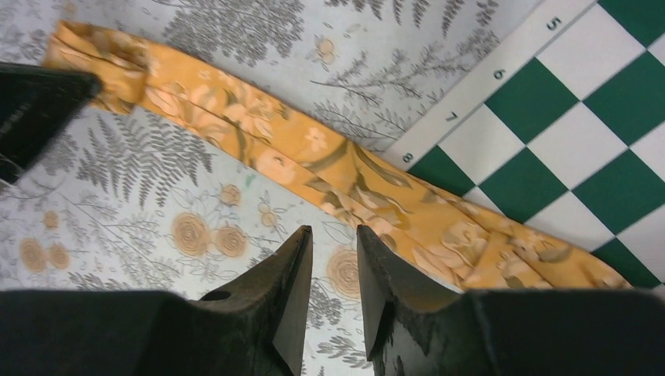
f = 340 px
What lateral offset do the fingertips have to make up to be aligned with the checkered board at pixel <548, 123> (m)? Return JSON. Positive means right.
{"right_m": 0.127}
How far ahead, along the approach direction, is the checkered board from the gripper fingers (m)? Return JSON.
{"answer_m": 0.078}
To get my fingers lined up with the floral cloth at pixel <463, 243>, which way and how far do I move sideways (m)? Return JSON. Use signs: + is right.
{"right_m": 0.082}
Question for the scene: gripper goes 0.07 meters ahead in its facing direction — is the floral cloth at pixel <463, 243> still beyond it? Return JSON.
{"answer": false}
